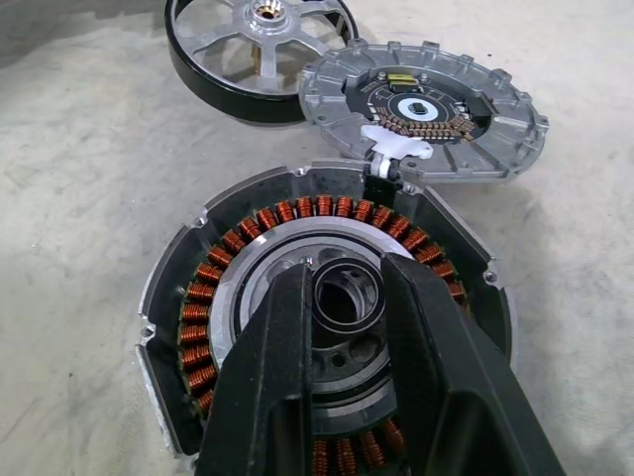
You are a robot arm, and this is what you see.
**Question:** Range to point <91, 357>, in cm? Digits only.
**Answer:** 11.9

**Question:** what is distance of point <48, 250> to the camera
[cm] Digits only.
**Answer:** 14.0

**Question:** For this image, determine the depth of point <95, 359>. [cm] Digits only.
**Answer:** 11.9

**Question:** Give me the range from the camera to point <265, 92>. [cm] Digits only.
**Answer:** 15.9

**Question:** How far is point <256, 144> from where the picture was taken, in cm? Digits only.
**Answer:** 16.0

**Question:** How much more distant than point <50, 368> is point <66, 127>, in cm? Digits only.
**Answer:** 5.3

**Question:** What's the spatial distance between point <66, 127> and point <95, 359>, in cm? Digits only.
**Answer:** 10.9

